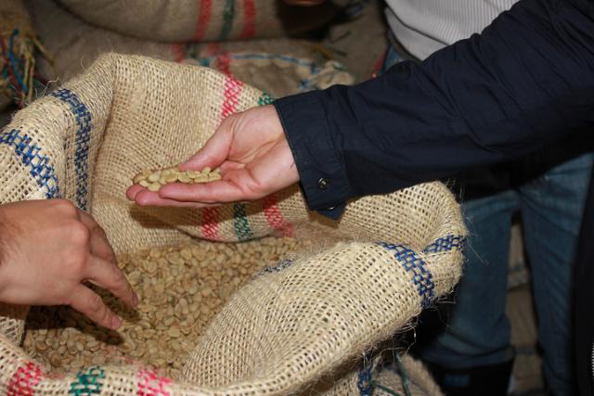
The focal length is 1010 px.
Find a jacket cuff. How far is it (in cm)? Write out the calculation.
Location: (315, 152)
Edge pixels: (295, 95), (336, 217)
Span in the image = √((336 - 295)² + (217 - 95)²) = 129 px
Physical span ≈ 14.5 cm
Depth = focal length × physical span / span in the image = 1010 × 14.5 / 129 = 113.5 cm
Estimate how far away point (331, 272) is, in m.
1.064
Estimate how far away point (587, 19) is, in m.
1.070
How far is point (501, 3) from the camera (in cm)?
124.1
